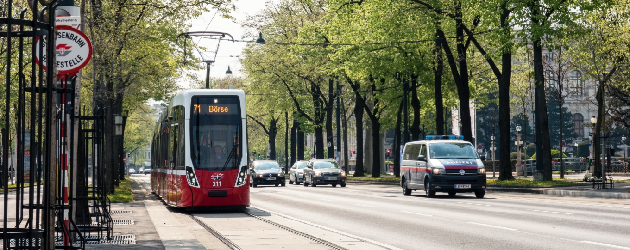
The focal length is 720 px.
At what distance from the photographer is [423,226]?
14.0 metres

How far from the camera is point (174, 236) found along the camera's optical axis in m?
12.2

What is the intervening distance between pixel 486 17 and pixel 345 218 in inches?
596

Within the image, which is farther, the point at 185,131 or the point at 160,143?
the point at 160,143

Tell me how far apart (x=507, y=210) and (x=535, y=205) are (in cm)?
239

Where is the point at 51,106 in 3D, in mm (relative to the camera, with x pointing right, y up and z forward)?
(-2277, 156, 6270)

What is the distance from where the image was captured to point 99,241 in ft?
36.0

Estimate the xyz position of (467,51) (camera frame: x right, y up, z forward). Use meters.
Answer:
(8.86, 4.30, 42.09)

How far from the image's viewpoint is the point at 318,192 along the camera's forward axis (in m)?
32.5

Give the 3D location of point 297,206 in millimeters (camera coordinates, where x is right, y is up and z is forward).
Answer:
(-529, -2430, 21484)

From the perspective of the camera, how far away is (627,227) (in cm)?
1299

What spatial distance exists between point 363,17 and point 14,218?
81.3 feet

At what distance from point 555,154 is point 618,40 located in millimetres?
26621

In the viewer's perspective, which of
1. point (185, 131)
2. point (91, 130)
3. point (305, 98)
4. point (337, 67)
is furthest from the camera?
point (305, 98)

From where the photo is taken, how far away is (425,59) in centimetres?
3747

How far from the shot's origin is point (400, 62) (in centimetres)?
3722

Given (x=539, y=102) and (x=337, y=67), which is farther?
(x=337, y=67)

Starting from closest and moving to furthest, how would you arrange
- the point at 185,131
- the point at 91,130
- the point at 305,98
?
the point at 91,130
the point at 185,131
the point at 305,98

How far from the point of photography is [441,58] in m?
36.3

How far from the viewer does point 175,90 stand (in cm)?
3619

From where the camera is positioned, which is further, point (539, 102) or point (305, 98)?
point (305, 98)

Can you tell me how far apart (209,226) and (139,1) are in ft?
26.3

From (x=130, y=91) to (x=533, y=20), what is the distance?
16.1 meters
